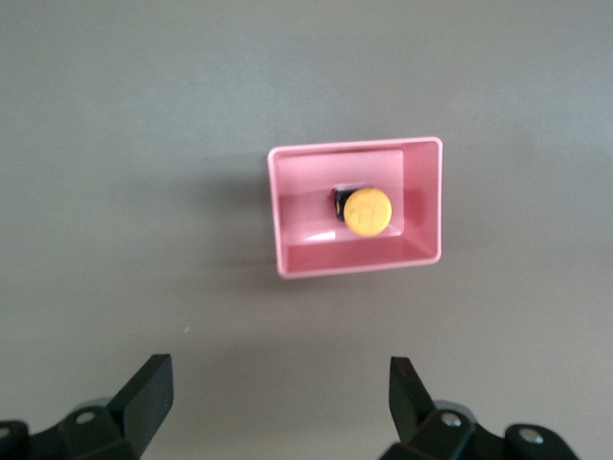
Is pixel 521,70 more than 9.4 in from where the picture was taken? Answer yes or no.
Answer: Yes.
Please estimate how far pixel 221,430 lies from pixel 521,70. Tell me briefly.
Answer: approx 19.8 in
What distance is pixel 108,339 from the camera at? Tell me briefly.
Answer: Depth: 15.0 in.
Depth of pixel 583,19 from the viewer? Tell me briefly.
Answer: Approximately 14.4 in.
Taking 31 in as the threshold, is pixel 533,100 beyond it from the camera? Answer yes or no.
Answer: No.
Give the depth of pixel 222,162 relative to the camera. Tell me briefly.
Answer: 14.0 in.
